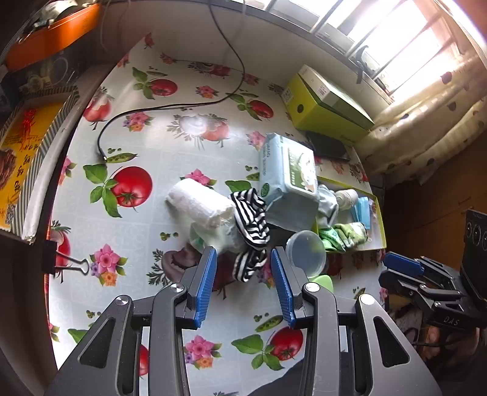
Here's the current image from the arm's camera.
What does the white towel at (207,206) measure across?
4.6 cm
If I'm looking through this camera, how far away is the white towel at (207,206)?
21.4 cm
